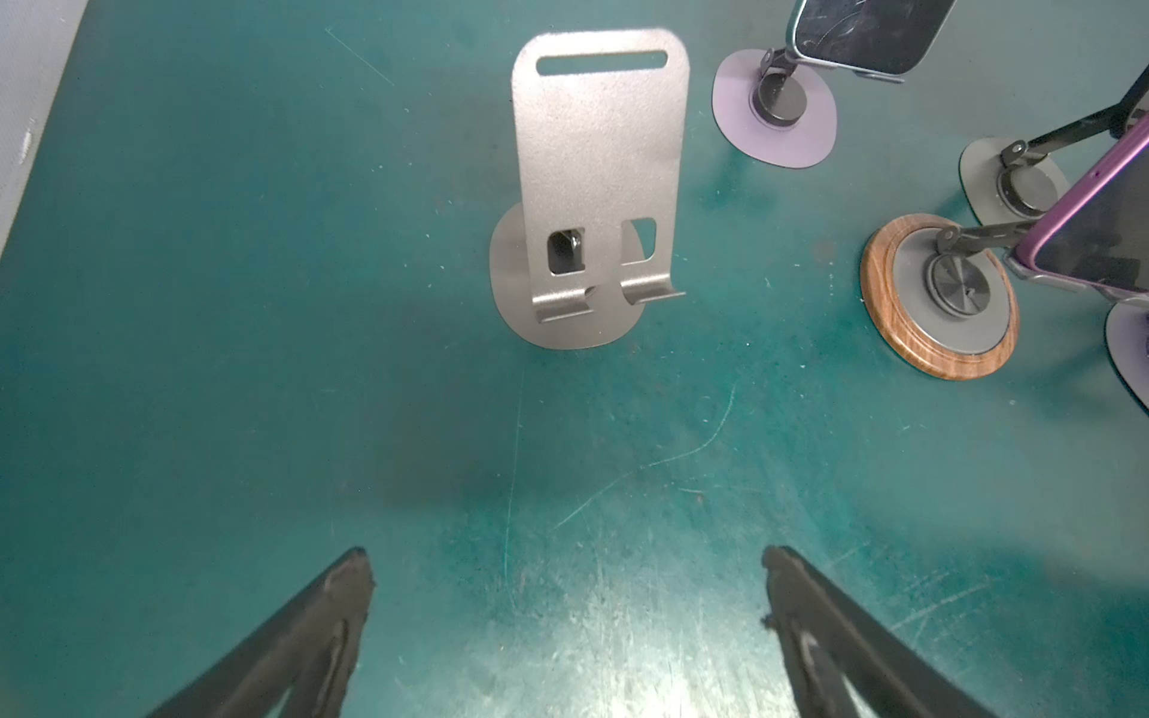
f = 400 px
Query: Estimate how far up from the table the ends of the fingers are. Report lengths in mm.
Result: 89 millimetres.
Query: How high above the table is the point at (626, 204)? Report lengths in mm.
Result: 69 millimetres.
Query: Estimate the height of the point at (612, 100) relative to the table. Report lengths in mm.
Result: 91 millimetres.
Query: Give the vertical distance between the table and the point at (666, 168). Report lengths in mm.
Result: 75 millimetres.
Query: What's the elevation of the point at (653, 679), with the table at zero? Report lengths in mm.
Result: 0 millimetres.
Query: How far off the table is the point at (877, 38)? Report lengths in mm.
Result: 65 millimetres.
